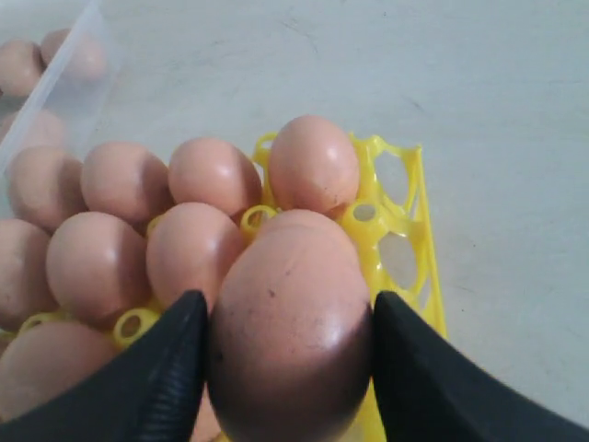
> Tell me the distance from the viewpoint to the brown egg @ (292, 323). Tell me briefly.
About 0.096 m.
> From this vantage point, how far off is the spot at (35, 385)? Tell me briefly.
Looks like 0.157 m.
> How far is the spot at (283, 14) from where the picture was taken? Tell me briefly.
Maybe 0.403 m.
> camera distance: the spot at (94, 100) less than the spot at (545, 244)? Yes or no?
no
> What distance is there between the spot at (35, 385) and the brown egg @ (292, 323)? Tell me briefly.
Estimated: 0.113 m.
